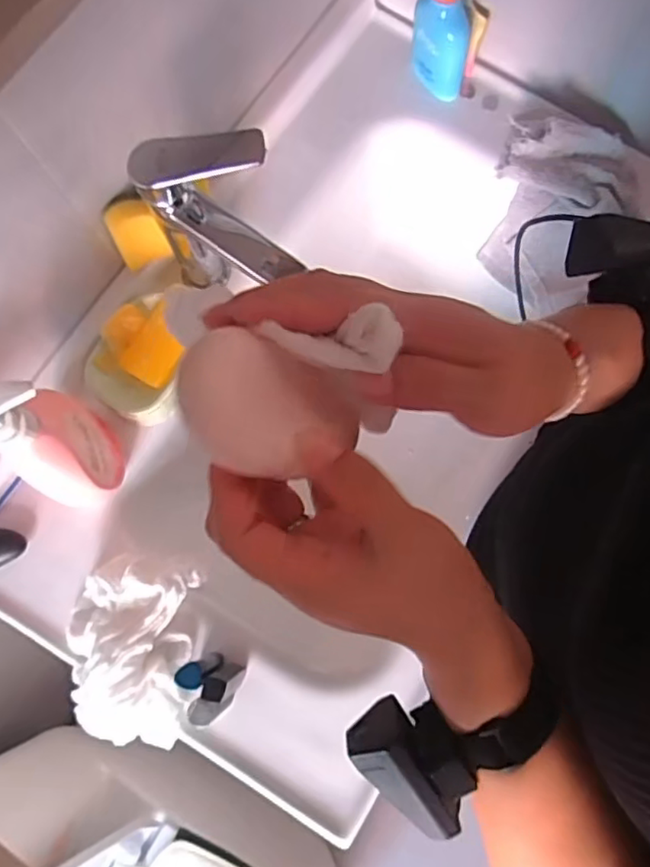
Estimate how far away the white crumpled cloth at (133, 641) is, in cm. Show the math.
Opposite edges: (125, 555), (125, 745)
Actual span ≈ 17.8 cm
Span in the image = 745 - 555 = 190 px
Focal length ≈ 600 px
Distance from the camera = focal length · actual span / span in the image = 600 · 17.8 / 190 = 56.2 cm
